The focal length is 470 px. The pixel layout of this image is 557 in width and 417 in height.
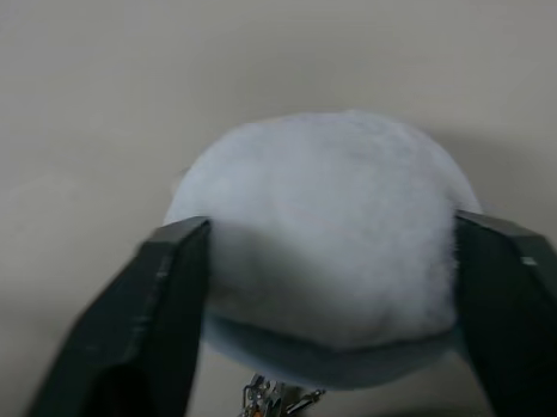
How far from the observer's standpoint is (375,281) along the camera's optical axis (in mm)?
86

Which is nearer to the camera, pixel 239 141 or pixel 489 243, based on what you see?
pixel 489 243

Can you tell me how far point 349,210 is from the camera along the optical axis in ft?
0.285

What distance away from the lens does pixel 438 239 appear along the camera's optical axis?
0.287 feet

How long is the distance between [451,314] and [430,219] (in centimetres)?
1.8

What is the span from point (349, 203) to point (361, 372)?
31 millimetres

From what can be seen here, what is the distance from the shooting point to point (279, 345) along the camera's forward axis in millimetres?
90

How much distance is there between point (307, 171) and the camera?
92mm

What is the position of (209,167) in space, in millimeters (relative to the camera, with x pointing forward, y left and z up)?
(105, 15, 9)

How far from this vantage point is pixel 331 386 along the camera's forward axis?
0.294 feet

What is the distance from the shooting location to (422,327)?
0.086 meters

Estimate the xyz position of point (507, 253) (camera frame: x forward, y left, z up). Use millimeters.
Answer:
(75, -36, -7)

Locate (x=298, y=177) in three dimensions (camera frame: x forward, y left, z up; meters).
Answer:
(0.091, -0.004, 0.006)

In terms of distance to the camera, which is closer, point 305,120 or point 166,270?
point 166,270

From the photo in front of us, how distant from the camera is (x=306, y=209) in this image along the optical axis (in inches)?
3.46

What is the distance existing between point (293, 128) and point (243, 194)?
1.9 centimetres

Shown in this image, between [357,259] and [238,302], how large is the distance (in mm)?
25

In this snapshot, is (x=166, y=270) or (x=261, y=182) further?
(x=261, y=182)

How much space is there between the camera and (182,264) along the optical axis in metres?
0.076

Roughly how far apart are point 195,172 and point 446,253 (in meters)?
0.057
